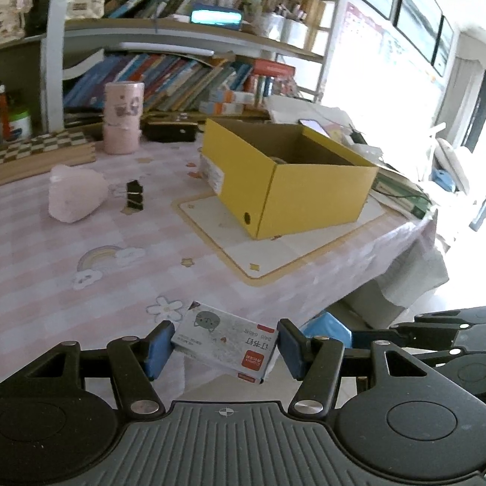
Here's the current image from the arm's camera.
Q1. How far is the white staple box at column 227, row 342 from where the picture was taken?
A1. approx. 13.9 centimetres

Q2. Depth-wise, which is further back, the open yellow cardboard box at column 286, row 176 or the black binder clip?
A2. the black binder clip

Q3. Calculate the distance from the checkered board at column 32, row 157 to the open yellow cardboard box at column 286, row 176.
A3. approx. 47.5 centimetres

Q4. For this image, determine the depth of the pink pouch.
A4. approx. 33.1 centimetres

Q5. closer to camera: the pink cylinder or the checkered board?
A5. the checkered board

